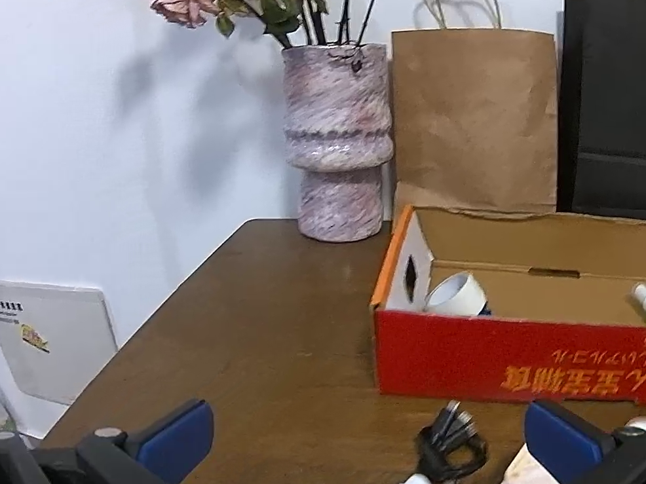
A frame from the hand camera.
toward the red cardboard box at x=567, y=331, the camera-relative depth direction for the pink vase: closer
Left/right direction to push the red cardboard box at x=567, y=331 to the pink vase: left.
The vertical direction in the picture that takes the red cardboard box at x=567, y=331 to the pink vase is up.
